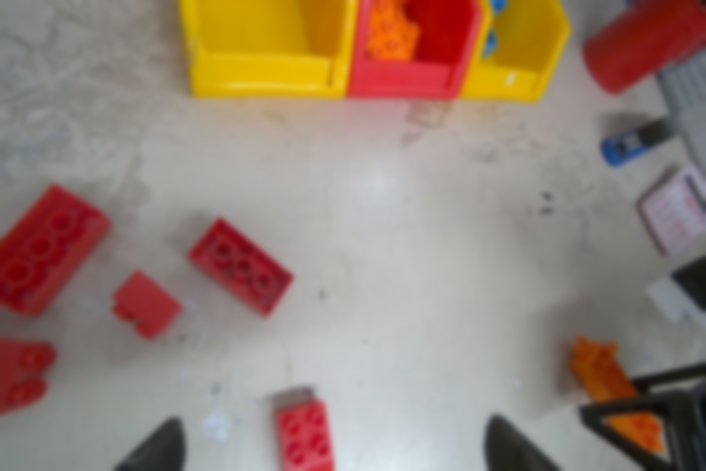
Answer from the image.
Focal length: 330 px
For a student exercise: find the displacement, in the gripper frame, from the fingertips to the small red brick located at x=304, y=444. 2 cm left, 11 cm down and 7 cm forward
